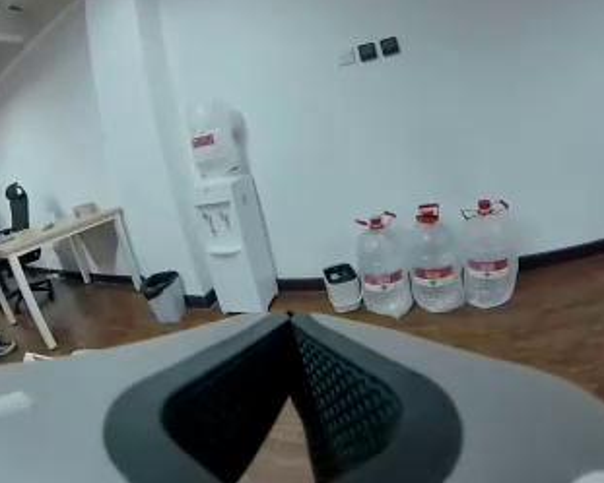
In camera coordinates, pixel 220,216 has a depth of one hundred sixty-seven centimetres.
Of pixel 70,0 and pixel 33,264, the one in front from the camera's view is pixel 70,0.
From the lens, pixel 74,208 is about two hundred twenty-eight centimetres away.
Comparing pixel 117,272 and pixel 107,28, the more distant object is pixel 117,272.
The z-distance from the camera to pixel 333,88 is one hundred forty-five centimetres.
